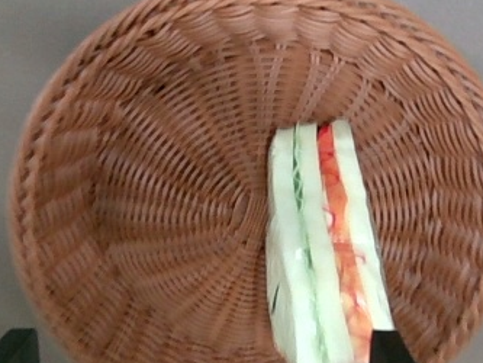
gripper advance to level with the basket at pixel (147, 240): 0.205 m
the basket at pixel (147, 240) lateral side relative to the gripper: left
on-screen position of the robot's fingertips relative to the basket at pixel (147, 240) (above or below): below
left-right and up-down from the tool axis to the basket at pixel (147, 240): 0.055 m left and 0.036 m down
